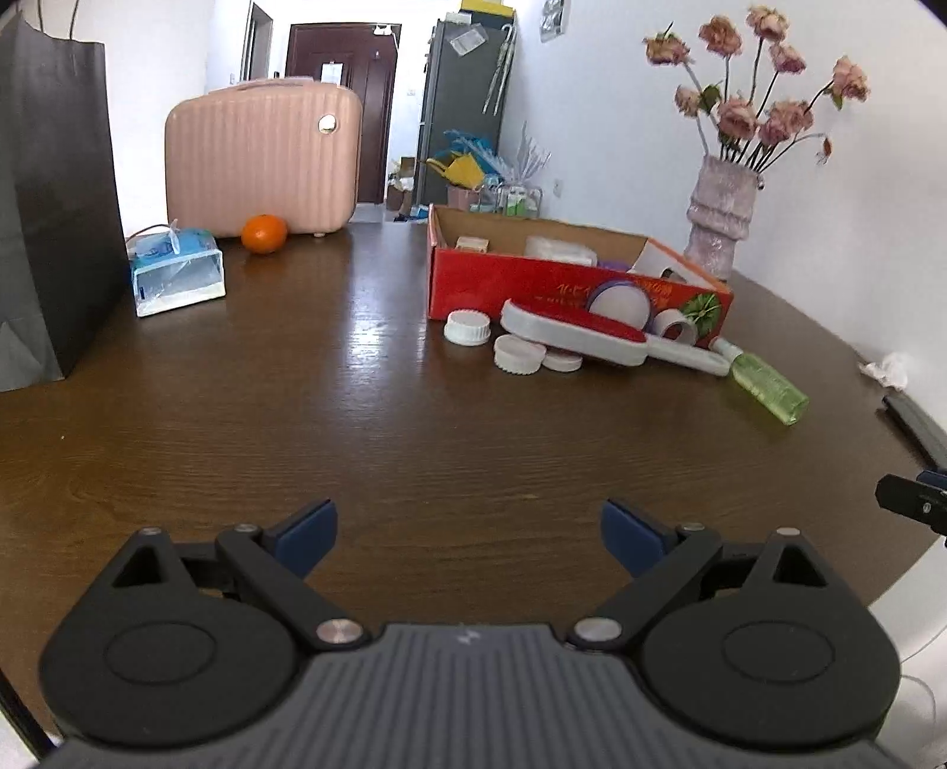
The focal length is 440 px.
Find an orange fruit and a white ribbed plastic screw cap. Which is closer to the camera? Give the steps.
Orange fruit: pixel (264, 233), depth: about 50.9 cm
White ribbed plastic screw cap: pixel (468, 326), depth: about 36.9 cm
Depths: 36.9 < 50.9
Closer: white ribbed plastic screw cap
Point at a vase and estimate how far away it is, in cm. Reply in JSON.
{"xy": [725, 193], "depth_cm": 66.7}
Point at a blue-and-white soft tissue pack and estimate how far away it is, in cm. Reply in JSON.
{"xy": [176, 265], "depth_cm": 35.8}
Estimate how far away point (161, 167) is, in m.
1.978
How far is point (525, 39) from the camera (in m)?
2.182
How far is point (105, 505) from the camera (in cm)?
17.8
